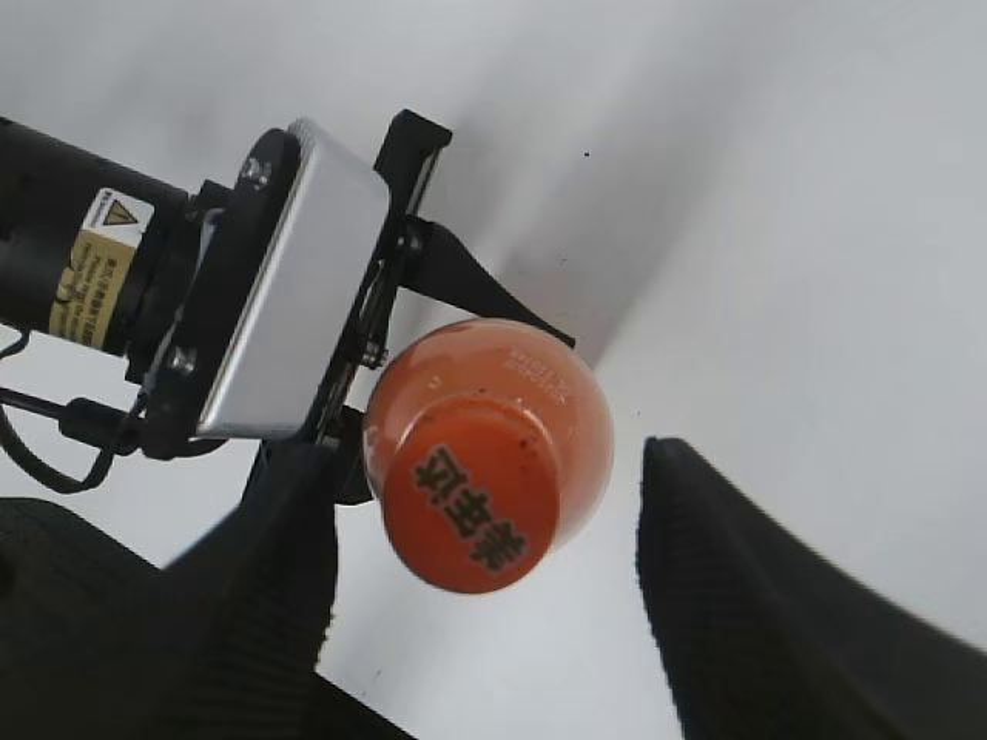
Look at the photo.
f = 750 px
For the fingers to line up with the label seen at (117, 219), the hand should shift 0.103 m left.
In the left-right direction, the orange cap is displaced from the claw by 0.003 m left.
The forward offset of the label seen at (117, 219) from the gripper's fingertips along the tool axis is 0.114 m.
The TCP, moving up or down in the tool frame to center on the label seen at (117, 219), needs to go 0.016 m up.
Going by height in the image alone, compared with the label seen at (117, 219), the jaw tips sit lower.
